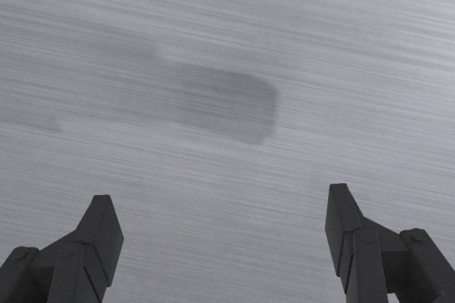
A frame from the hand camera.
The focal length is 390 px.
how far sideways is pixel x=392, y=155 from the tool tip Right: 7.6 cm.
In this picture, how far from the camera is pixel x=392, y=155? 17.6 cm.
